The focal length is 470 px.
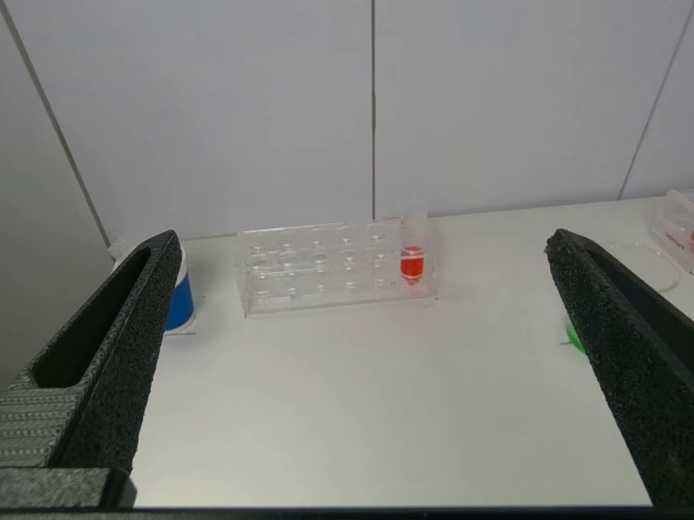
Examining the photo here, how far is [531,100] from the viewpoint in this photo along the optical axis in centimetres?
62.6

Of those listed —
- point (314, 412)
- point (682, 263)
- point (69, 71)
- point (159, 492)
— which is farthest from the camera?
point (682, 263)

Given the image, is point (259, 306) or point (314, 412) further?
point (259, 306)

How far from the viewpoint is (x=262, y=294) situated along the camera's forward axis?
23.18 inches

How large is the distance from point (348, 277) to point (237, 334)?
154 millimetres

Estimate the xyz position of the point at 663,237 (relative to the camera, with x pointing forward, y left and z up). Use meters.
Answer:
(0.639, -0.426, 0.030)

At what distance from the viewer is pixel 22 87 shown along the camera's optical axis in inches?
21.88

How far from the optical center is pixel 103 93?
0.563 metres

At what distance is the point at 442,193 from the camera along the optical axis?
711 mm

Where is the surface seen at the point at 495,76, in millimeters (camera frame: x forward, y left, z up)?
(599, -189, 234)

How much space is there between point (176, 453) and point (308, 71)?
45.0 cm

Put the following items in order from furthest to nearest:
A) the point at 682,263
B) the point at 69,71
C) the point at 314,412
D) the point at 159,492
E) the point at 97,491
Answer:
the point at 682,263, the point at 69,71, the point at 314,412, the point at 159,492, the point at 97,491

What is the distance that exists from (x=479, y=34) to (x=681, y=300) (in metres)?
0.397

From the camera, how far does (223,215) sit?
0.694 m

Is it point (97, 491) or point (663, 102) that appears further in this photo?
point (663, 102)

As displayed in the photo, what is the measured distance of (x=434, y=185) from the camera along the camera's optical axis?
0.701 meters

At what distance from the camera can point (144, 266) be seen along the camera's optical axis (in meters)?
0.103

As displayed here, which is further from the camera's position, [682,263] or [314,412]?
[682,263]

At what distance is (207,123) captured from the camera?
0.599 m

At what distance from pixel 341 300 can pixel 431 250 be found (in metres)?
0.161

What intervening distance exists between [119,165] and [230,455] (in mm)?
420

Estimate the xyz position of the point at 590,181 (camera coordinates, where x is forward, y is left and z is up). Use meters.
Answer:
(0.724, -0.372, 0.120)

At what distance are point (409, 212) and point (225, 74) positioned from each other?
1.008 ft
